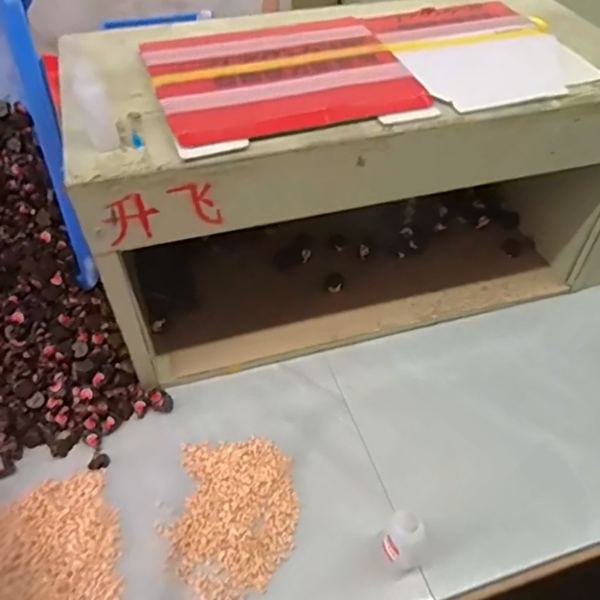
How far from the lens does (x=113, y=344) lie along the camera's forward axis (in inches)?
25.12

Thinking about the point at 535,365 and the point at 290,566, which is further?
the point at 535,365

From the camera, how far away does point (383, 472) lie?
1.827ft

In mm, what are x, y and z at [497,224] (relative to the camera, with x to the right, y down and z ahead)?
(286, -106, 795)

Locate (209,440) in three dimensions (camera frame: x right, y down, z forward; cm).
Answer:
(-9.8, 15.4, 58.7)

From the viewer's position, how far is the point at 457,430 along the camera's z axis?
1.965 ft

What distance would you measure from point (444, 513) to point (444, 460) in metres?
0.065

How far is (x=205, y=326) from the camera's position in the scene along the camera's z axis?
696mm

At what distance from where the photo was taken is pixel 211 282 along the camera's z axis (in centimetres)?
73.8

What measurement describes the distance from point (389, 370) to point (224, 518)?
0.259 m

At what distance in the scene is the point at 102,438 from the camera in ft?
1.921

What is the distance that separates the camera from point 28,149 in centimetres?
68.7

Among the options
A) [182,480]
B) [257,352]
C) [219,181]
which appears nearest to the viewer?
[219,181]

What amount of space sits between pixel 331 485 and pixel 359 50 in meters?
0.451

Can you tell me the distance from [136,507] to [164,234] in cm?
27.3

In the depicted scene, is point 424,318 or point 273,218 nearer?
point 273,218

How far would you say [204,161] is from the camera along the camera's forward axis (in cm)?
46.2

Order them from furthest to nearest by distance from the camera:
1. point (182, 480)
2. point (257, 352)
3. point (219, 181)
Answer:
point (257, 352), point (182, 480), point (219, 181)

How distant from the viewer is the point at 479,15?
2.176 ft

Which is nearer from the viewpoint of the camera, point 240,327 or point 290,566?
point 290,566

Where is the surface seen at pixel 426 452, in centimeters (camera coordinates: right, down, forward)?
(13.7, 16.5, 57.4)

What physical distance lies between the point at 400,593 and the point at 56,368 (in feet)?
1.405

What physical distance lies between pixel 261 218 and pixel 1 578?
405 mm
